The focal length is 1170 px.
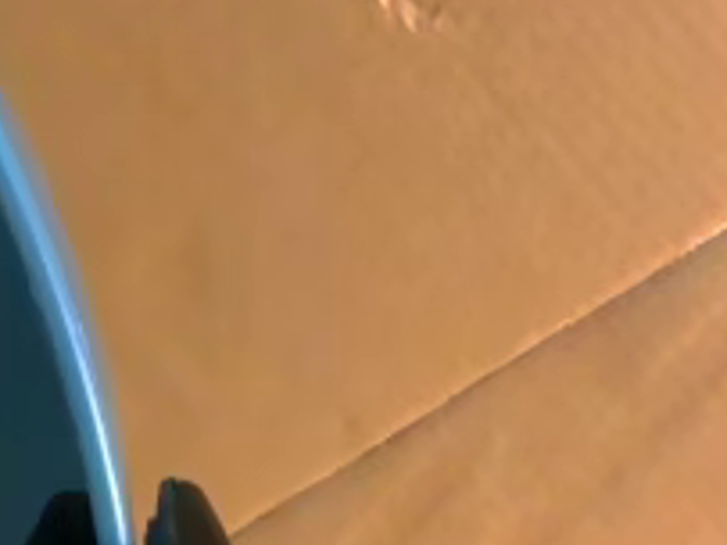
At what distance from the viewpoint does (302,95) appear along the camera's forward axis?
1.180 feet

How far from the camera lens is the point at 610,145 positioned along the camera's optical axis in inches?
13.87

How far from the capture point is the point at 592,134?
0.352m

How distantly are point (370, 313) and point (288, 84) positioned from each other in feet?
0.256

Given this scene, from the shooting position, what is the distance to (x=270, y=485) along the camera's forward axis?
41.2cm

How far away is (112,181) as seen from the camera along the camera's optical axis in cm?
37.9

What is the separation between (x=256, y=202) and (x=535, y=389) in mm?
103

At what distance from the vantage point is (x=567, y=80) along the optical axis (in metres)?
0.347

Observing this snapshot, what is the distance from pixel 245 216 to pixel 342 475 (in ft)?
0.309

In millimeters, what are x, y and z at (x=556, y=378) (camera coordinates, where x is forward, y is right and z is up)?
(381, 56, -31)

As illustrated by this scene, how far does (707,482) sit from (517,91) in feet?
0.434

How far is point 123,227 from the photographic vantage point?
38.5 cm

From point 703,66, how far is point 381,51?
0.285ft

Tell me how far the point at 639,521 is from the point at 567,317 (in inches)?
2.76

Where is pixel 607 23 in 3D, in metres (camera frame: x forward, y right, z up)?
(0.340, 0.066, 0.070)

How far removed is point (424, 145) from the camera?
14.18 inches

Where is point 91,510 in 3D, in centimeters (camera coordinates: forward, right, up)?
(9.1, -2.1, -1.9)

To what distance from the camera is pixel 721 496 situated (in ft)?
1.269
